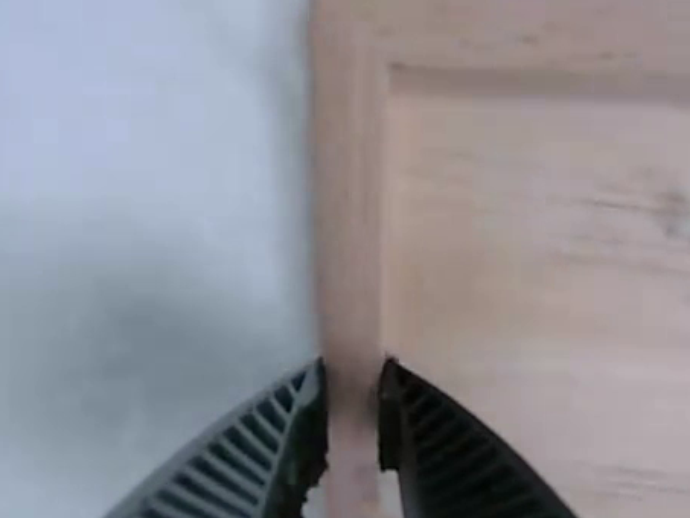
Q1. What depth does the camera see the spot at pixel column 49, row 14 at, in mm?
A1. 92

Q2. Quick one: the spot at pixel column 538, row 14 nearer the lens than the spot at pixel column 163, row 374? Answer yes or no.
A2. Yes

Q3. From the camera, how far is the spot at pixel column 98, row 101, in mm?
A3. 98

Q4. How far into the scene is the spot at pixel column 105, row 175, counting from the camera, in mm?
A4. 104

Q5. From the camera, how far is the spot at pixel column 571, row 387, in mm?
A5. 122

